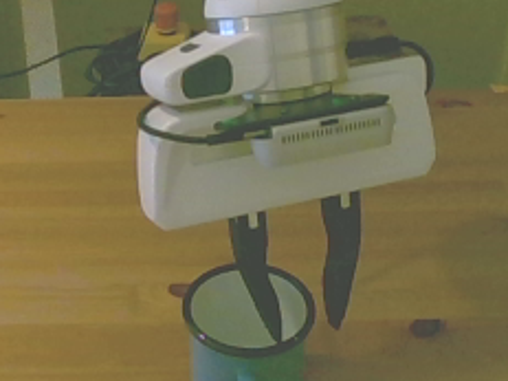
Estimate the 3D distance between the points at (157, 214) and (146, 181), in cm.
2.2
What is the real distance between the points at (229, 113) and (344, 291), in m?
0.154
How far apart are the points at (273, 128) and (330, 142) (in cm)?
3.9
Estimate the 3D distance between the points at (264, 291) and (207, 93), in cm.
14.4
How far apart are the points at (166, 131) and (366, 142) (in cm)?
13.6
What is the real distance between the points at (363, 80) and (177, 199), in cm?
14.2
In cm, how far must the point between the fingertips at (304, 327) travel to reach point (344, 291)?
3.7
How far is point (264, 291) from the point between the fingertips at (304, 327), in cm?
4.8
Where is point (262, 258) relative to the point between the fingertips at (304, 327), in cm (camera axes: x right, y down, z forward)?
-3.3, -5.0, -2.9
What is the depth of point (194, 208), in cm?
53.4
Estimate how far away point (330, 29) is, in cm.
51.0
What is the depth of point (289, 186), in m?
0.545
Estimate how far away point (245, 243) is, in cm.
55.4
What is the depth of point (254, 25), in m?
0.503
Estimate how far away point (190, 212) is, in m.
0.534
